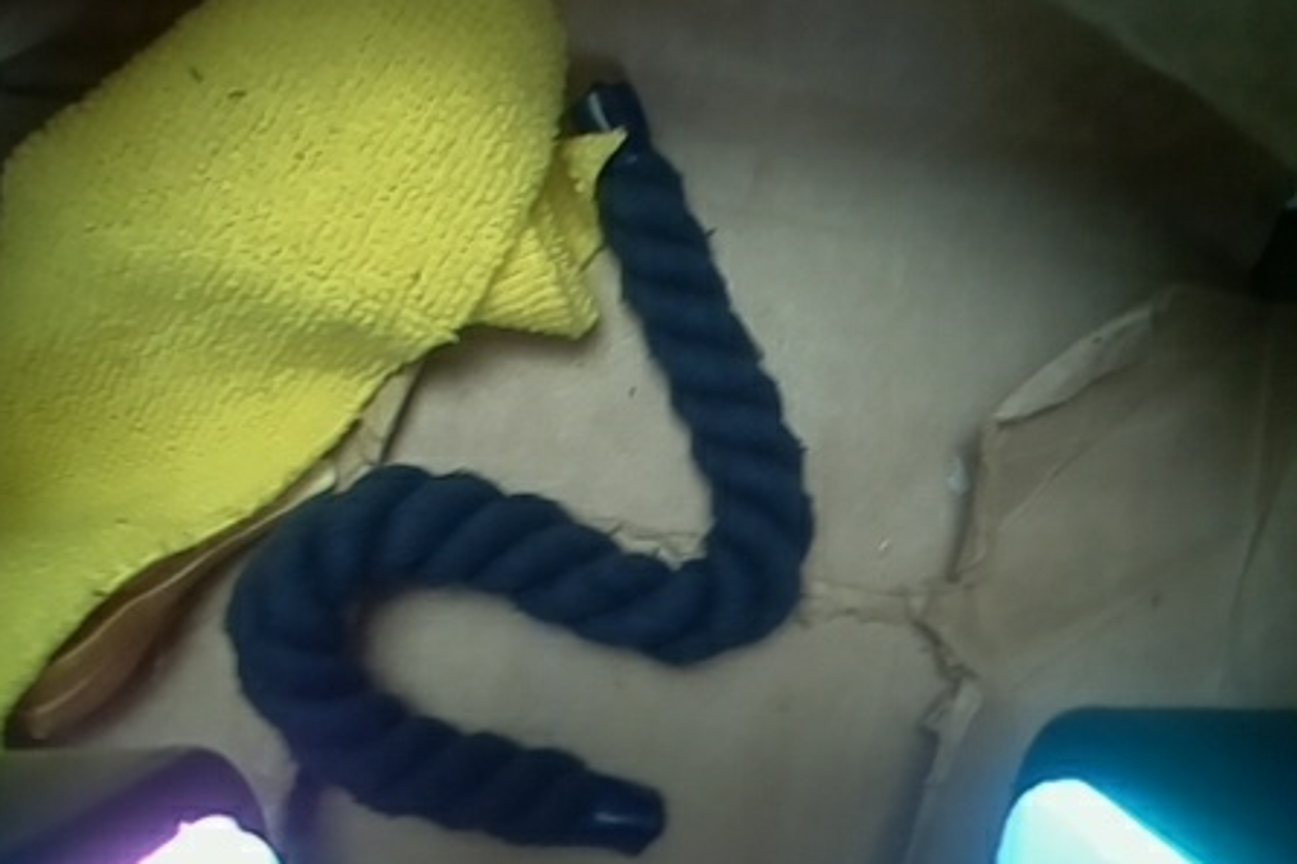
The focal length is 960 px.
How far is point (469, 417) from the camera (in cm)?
16.5
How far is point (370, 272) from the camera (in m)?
0.152
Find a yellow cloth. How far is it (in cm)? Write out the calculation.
Pixel: (324, 181)
Edges: (13, 156), (258, 506)
Span in the image = √((258 − 13)² + (506 − 156)²) = 427 px
Physical span ≈ 6.9 cm
Depth = focal length × physical span ÷ span in the image = 960 × 6.9 ÷ 427 = 15.5 cm
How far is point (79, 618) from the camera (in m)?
0.152
